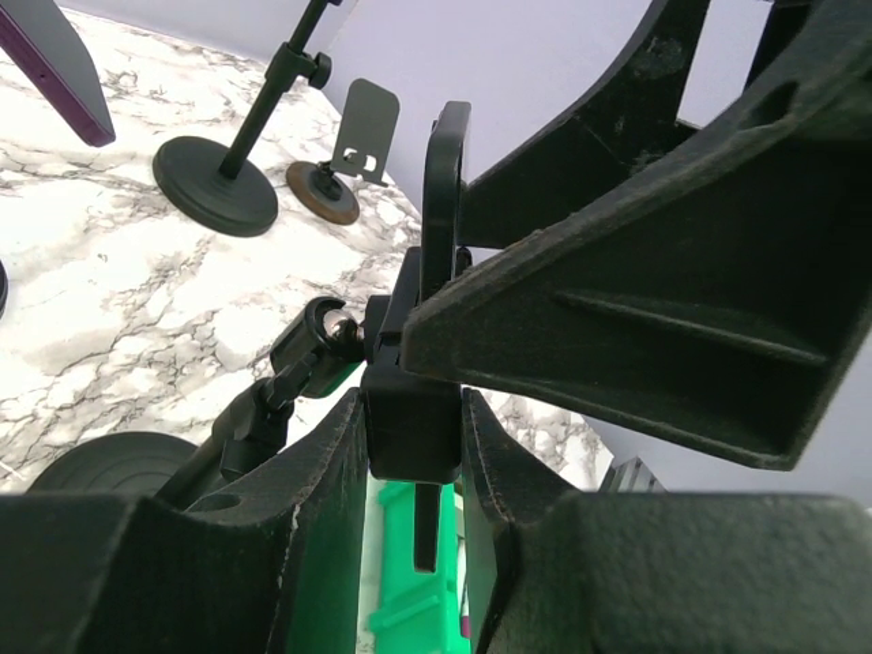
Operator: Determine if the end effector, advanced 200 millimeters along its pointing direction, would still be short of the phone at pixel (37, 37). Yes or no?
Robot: No.
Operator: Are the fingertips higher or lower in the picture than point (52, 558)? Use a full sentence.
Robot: The fingertips are higher in the picture.
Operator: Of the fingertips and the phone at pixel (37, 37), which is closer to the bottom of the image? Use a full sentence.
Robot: The fingertips are nearer the bottom of the image than the phone at pixel (37, 37).
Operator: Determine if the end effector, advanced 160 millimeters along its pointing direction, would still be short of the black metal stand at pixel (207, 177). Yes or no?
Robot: Yes.
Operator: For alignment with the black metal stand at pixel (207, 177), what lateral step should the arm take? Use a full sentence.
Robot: To be in line with the black metal stand at pixel (207, 177), the fingertips should slide 19.7 centimeters to the left.
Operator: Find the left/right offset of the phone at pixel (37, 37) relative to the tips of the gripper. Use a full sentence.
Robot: The arm's lateral step to align the jaws with the phone at pixel (37, 37) is 12.1 centimeters to the left.
